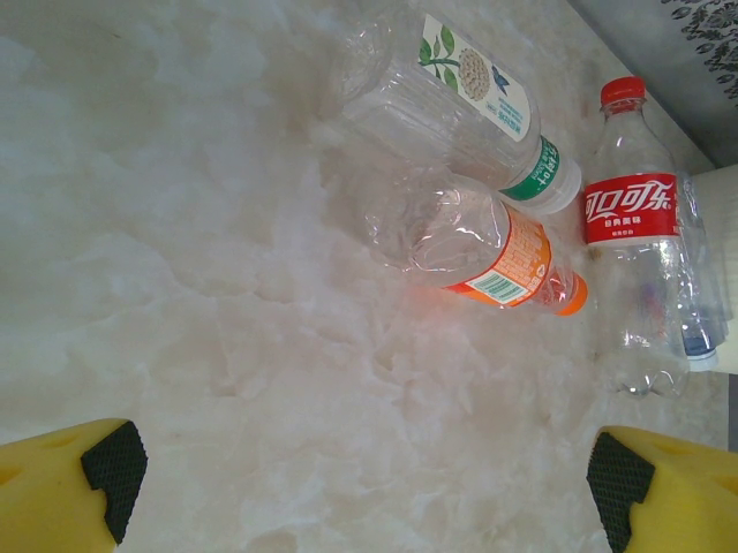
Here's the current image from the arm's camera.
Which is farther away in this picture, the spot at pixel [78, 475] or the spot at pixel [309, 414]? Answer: spot at pixel [309, 414]
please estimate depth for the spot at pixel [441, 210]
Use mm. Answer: 198
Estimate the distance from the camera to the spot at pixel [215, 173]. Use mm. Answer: 194
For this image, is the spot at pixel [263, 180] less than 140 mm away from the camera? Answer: No
